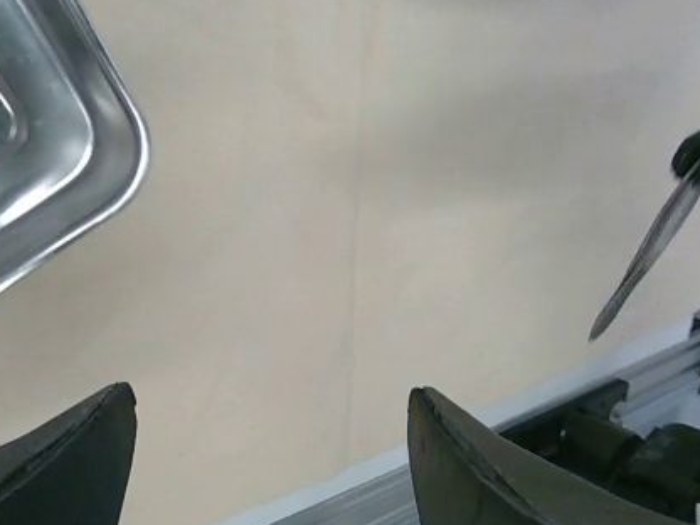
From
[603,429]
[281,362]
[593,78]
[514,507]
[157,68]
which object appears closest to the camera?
[514,507]

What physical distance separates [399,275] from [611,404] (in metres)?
0.367

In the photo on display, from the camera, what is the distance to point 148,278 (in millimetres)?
332

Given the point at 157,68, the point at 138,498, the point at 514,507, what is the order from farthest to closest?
1. the point at 138,498
2. the point at 157,68
3. the point at 514,507

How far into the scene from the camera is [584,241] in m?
0.586

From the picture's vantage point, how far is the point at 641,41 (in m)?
0.559

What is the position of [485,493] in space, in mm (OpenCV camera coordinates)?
(18, 31, 89)

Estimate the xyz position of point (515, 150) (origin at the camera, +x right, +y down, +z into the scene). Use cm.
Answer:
(11.8, -7.9, 49.4)

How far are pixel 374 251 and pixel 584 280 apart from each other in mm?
261

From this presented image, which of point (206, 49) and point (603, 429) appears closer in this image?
point (206, 49)

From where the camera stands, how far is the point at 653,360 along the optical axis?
2.443 ft

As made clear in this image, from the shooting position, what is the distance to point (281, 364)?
403mm

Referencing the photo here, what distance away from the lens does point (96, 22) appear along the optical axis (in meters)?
0.289

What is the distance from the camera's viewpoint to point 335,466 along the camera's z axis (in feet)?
1.506

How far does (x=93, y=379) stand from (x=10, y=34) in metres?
0.164

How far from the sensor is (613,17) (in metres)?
0.527

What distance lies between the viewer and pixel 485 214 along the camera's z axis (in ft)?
1.607

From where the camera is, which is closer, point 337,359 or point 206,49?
point 206,49

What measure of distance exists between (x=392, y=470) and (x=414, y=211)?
0.664 ft

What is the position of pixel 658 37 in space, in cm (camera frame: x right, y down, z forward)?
(25.0, -18.1, 57.4)

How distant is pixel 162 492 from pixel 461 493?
0.311 meters

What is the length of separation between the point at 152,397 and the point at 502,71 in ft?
1.023

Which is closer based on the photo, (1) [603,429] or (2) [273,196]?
(2) [273,196]
